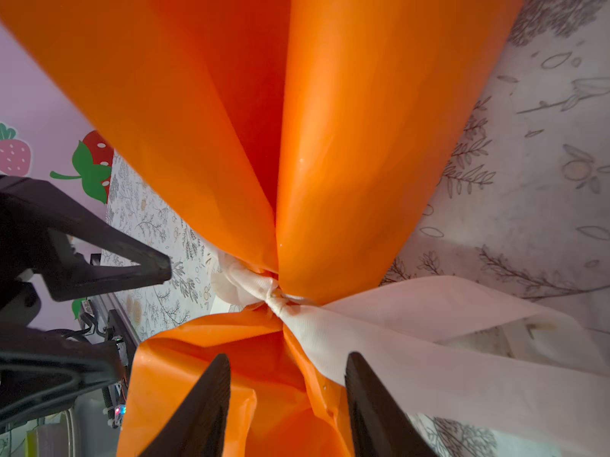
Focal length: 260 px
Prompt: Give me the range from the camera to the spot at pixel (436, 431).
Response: 13.7 centimetres

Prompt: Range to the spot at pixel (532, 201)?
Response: 11.7 centimetres

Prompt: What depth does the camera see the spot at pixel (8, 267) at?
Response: 12.2 centimetres

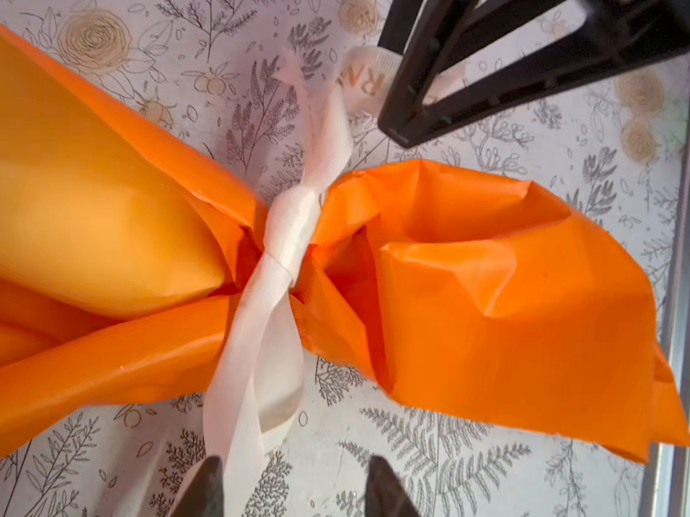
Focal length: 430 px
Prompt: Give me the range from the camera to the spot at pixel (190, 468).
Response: 19.7 centimetres

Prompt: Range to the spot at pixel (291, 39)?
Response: 25.6 centimetres

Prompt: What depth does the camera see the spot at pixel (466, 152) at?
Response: 27.2 centimetres

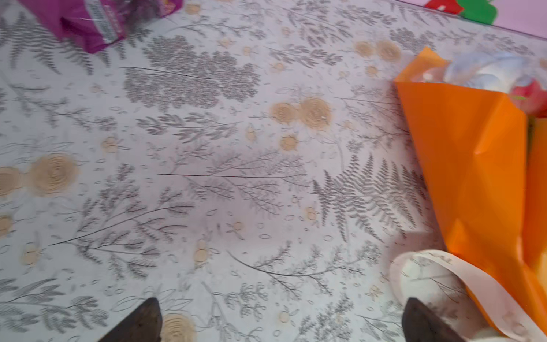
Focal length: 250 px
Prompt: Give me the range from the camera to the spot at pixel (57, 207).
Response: 23.1 centimetres

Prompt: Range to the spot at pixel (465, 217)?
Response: 22.2 centimetres

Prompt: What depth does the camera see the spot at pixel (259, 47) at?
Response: 33.4 centimetres

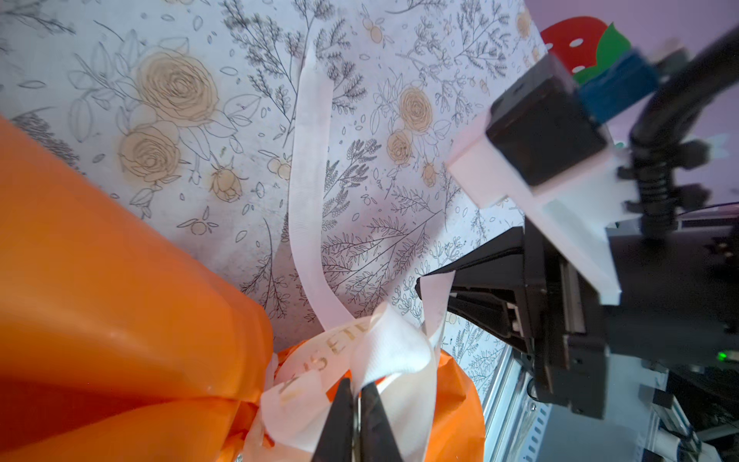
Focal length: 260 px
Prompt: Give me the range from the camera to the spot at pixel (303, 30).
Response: 18.7 centimetres

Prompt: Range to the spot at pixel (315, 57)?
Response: 19.1 centimetres

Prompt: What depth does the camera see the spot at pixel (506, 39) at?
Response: 30.5 centimetres

